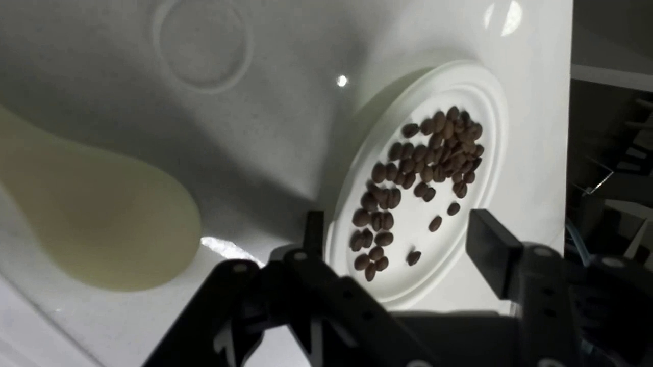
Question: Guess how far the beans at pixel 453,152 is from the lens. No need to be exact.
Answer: 21 cm

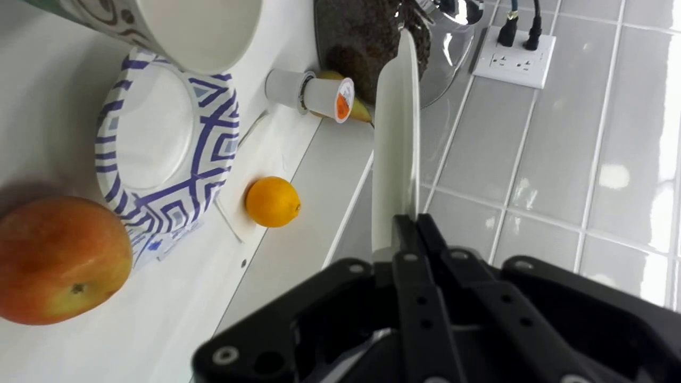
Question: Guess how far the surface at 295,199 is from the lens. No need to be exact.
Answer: 49 cm

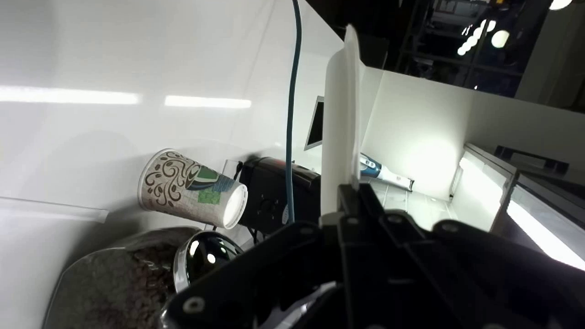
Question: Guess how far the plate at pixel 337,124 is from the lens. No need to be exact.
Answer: 17 cm

